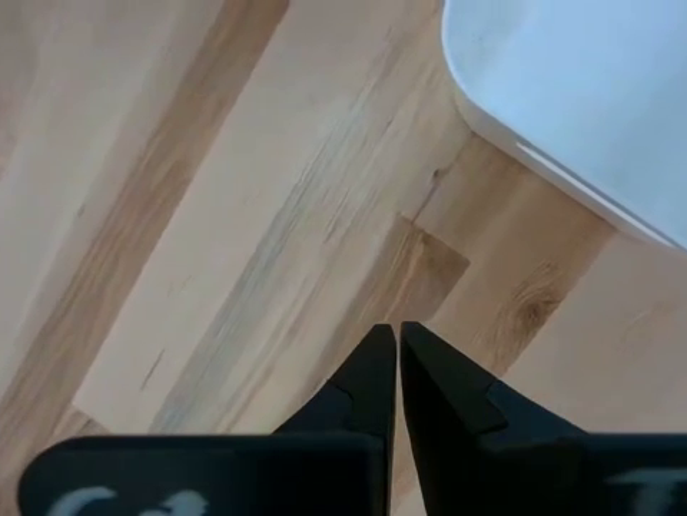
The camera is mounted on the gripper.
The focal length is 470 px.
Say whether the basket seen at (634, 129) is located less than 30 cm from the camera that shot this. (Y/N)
Y

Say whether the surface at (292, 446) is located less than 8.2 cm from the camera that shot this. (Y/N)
Y

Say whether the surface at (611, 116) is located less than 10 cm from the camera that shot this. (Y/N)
N

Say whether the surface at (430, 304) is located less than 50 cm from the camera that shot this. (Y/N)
Y

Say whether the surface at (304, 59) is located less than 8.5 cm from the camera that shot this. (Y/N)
N

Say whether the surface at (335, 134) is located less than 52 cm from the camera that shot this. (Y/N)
Y

